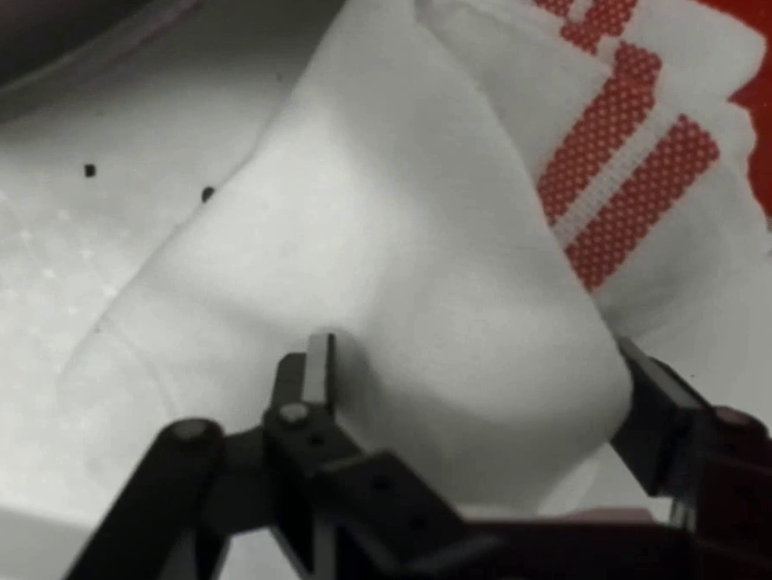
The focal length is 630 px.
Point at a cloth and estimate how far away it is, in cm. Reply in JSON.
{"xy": [484, 205], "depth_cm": 12.5}
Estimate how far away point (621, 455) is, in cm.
15.0
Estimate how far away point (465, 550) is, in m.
0.080
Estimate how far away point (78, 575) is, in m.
0.081
